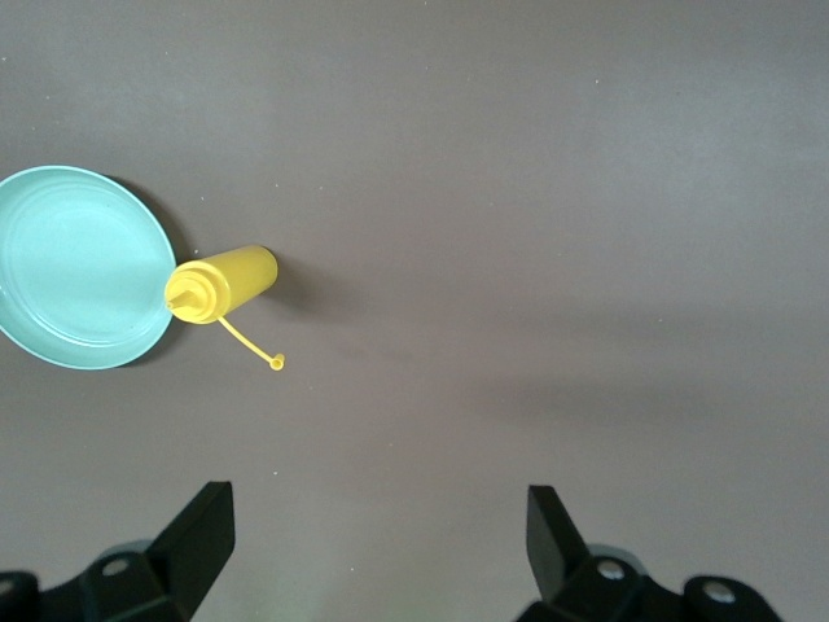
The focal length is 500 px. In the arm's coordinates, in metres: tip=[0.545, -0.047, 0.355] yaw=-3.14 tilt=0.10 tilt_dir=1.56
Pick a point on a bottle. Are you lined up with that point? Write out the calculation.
Bottle: pixel (223, 287)
Where the gripper would land: (403, 297)
Gap right in the picture: about -0.131 m
Gap up in the picture: about 0.035 m
Picture right, in the arm's axes = (cos(yaw), sin(yaw)) = (cos(-3.14), sin(-3.14)) = (-1.000, -0.002)
Picture up, in the arm's axes = (-sin(yaw), cos(yaw)) = (0.002, -1.000)
Move = gap right * picture right + gap up * picture up = -0.131 * (-1.000, -0.002) + 0.035 * (0.002, -1.000) = (0.131, -0.035) m
Target = tip + move = (0.545, -0.047) + (0.131, -0.035) = (0.676, -0.082) m
Distance to move = sqrt(0.131^2 + (-0.035)^2) = 0.136 m
Lined up (within 0.02 m)? 0.136 >= 0.02, so no
